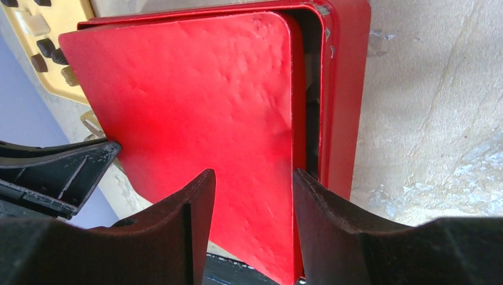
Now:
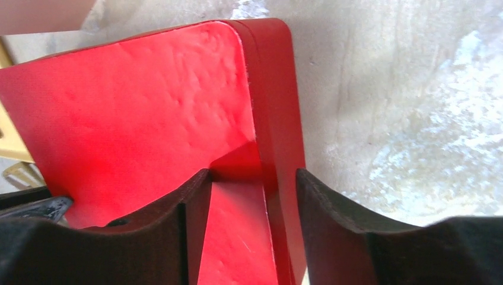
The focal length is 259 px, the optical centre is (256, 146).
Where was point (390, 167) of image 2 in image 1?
[484, 165]
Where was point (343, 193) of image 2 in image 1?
[417, 185]
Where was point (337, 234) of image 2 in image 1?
on the gripper
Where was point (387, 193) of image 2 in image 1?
[471, 192]
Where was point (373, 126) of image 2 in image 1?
[476, 118]
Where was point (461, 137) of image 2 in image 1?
out of view
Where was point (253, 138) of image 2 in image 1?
moved
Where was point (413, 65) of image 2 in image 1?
out of view
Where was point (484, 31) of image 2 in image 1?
out of view
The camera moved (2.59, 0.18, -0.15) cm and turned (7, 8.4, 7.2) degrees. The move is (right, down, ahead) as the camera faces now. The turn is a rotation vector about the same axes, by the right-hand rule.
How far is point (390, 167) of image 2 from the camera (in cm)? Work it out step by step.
In image 1: (484, 165)
Lens distortion: small
Without the rotation = (484, 165) rotated by (-7, -8.4, -7.2) degrees = (428, 170)
Shift in x = 428 - 390 = 38 px
Pixels from centre = 428 - 256 = 172 px
Depth = (focal length * move right - pixels from centre * move ahead) / shift = (259 * 2.59 - 172 * (-0.15)) / 38 = (670.81 - (-25.8)) / 38 = 696.61 / 38 = 18.3 cm
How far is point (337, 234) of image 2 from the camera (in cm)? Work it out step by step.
In image 1: it moves with the camera, so can't triangulate
Depth ~ 7.5 cm
